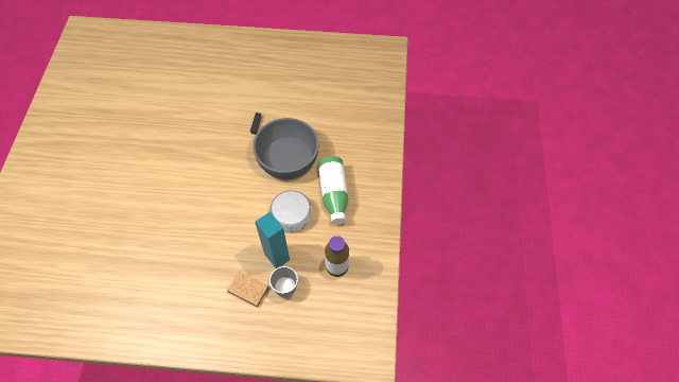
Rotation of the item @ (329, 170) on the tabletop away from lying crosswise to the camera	83°
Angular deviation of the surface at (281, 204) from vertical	90°
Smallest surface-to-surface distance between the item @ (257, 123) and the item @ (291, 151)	3.5 centimeters
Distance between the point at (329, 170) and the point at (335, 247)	21.2 centimeters
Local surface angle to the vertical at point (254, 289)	90°
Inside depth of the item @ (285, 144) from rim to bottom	5.0 centimeters
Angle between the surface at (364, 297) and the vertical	90°
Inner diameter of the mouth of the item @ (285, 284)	5.1 centimeters
